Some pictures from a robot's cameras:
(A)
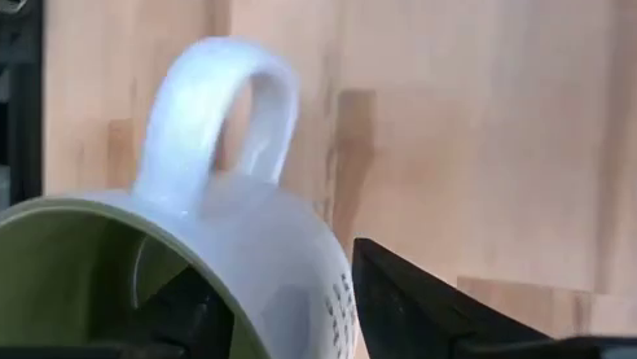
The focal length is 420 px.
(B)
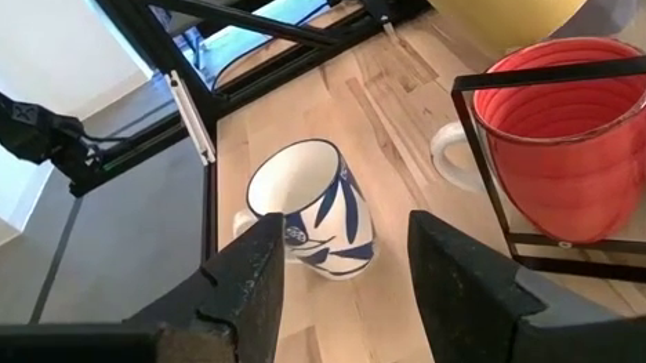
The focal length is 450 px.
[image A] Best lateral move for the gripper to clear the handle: right.
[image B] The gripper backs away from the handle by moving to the left.
